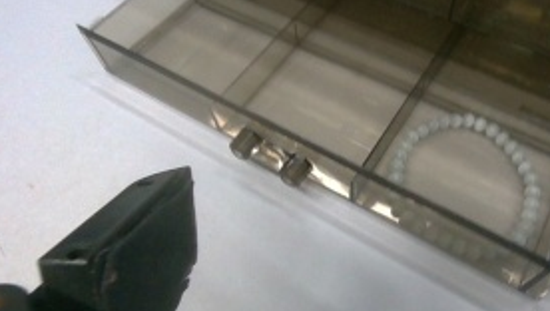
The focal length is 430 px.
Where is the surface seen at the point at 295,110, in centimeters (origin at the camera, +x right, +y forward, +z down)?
(1.1, 21.2, -2.2)

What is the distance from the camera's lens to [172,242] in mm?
81

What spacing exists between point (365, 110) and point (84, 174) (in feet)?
0.433

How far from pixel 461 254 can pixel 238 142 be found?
3.89 inches

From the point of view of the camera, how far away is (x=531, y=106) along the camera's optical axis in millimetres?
192

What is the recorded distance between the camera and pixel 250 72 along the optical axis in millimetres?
229

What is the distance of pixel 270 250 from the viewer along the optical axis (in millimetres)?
173

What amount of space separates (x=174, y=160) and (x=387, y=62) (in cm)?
11.7

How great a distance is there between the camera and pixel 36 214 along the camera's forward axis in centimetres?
19.7

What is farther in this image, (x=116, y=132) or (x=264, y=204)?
(x=116, y=132)

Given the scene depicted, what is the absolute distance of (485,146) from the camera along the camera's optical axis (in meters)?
0.187

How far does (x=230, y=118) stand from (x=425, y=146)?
88 mm

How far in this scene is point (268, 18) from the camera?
25.3 cm

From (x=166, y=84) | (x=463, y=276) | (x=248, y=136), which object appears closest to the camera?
(x=463, y=276)

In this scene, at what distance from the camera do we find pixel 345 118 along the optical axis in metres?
0.205

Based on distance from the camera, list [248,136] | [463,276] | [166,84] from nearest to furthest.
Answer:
1. [463,276]
2. [248,136]
3. [166,84]

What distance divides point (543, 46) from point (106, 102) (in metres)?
0.203

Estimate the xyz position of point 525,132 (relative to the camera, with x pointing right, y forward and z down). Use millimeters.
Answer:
(115, 187, -11)

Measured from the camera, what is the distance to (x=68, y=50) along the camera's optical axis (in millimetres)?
255

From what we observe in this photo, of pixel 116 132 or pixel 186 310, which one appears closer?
pixel 186 310

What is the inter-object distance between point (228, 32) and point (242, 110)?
0.089m

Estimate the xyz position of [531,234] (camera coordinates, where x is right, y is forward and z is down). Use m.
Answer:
(0.102, 0.160, 0.031)

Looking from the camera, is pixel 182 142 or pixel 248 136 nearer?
pixel 248 136
